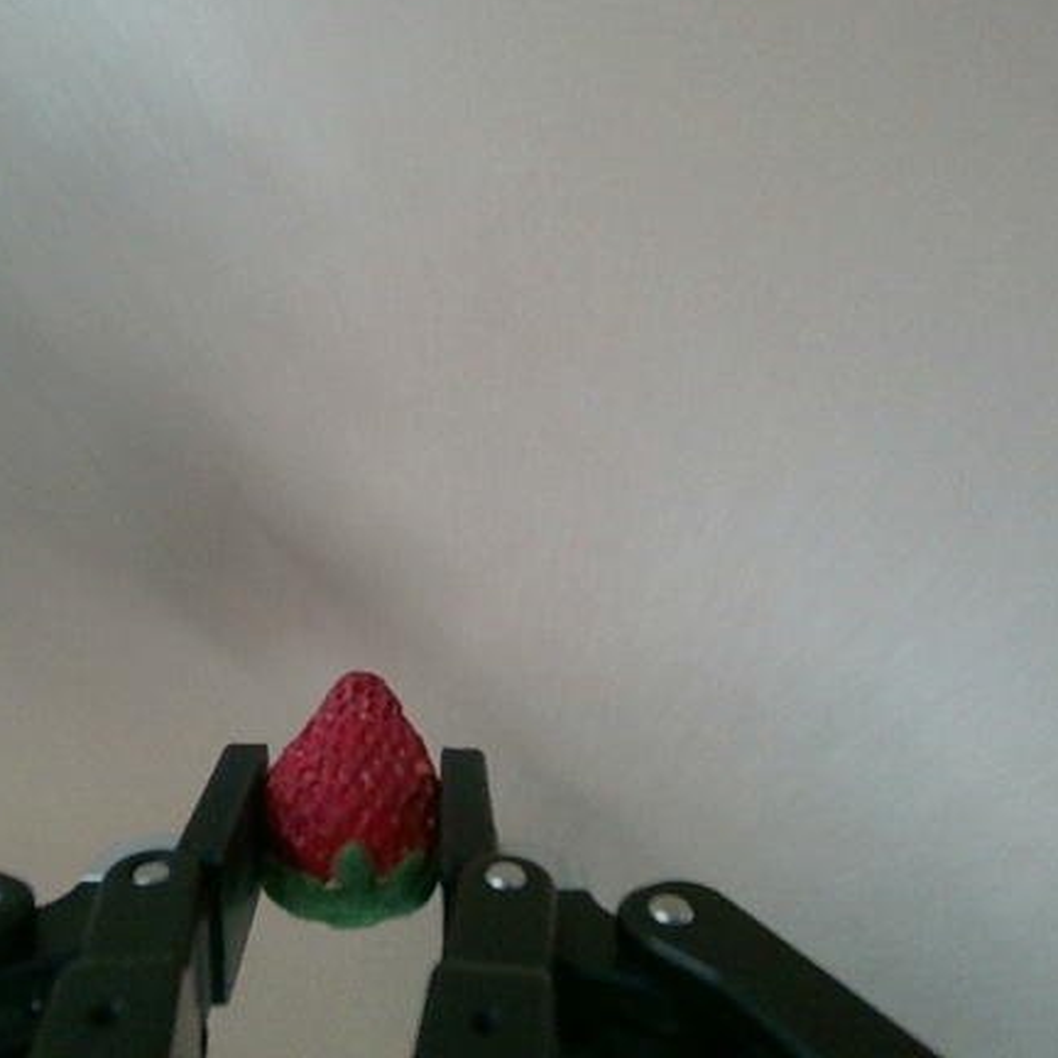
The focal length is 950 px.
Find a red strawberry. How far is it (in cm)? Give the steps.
Pixel: (351, 784)
Edges: (352, 672), (352, 926)
Span in the image = 926 − 672 = 254 px
True span ≈ 3.7 cm
Depth = focal length × true span / span in the image = 950 × 3.7 / 254 = 13.8 cm
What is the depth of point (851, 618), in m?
0.229
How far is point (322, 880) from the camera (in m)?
0.132
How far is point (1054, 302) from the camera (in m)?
0.221
